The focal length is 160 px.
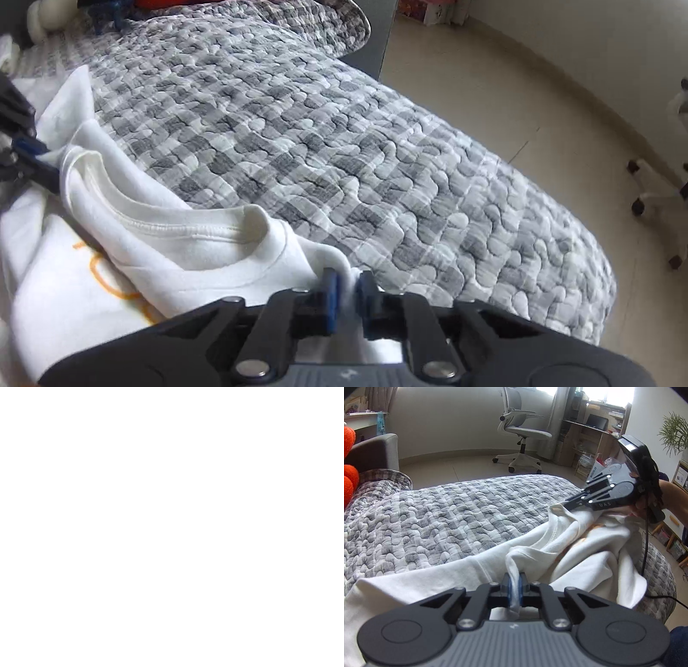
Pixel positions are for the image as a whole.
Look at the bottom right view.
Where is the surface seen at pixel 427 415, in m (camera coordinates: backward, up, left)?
(-1.244, 1.434, 0.997)

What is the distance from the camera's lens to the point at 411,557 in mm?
176

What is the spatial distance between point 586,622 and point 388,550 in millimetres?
234

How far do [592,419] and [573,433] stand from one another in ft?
1.370

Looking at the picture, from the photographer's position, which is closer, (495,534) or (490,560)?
(490,560)

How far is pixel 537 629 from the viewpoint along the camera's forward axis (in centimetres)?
6.0

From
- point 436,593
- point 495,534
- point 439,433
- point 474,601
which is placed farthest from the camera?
point 439,433

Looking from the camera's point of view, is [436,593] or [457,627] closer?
[457,627]

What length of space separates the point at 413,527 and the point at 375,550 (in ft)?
0.236

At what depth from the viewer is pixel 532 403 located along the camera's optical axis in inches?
63.31

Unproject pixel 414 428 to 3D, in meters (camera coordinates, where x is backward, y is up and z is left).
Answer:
(-1.274, 1.287, 1.164)

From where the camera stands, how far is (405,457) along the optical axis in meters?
1.456

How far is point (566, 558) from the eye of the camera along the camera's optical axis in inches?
7.06

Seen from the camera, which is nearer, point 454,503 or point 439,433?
point 454,503

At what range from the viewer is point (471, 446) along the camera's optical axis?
180.6cm

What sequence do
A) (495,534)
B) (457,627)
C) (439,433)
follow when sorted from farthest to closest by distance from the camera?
(439,433) → (495,534) → (457,627)

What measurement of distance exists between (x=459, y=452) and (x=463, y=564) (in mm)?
2072

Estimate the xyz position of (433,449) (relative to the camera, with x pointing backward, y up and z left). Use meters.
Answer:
(-1.585, 1.107, 1.004)

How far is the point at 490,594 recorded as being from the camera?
0.100 m

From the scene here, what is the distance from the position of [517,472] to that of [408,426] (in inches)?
57.31

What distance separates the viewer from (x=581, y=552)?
0.179 meters

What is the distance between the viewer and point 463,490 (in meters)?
0.319

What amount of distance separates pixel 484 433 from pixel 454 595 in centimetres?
220.2
